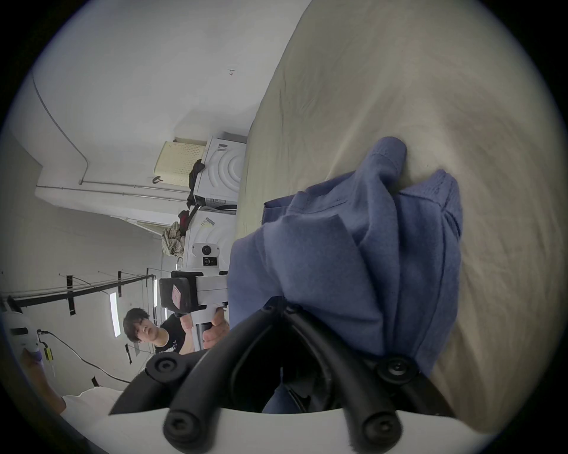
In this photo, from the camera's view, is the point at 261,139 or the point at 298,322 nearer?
the point at 298,322

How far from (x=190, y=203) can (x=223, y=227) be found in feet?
1.61

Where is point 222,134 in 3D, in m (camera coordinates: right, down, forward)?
(-0.583, -0.875, 1.363)

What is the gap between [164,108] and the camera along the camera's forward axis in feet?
3.06

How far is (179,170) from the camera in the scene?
127.6 centimetres

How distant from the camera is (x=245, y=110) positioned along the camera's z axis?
1.09 metres

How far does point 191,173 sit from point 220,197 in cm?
37.1

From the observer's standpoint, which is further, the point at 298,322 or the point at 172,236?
the point at 172,236

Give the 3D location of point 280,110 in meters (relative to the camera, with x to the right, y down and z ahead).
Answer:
(-0.008, -0.257, 0.310)

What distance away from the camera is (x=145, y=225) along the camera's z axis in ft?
8.52

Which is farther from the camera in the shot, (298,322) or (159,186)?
(159,186)

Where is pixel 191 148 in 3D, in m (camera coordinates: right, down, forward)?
(-0.891, -0.757, 1.341)

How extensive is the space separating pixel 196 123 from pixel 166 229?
3.153 ft

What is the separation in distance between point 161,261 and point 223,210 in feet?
20.36

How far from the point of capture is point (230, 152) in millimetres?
1254

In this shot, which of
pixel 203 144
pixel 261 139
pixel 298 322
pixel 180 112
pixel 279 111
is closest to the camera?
pixel 298 322

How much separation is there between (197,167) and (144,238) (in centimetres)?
649.1

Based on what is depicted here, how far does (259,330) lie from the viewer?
7.0 cm

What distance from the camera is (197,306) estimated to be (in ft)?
0.56

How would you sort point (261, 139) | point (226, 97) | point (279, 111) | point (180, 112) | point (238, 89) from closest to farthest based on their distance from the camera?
point (279, 111) → point (261, 139) → point (238, 89) → point (226, 97) → point (180, 112)

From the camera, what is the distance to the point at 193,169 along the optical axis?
1.18 m

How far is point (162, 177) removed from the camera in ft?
4.24

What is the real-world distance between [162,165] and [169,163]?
6.8cm
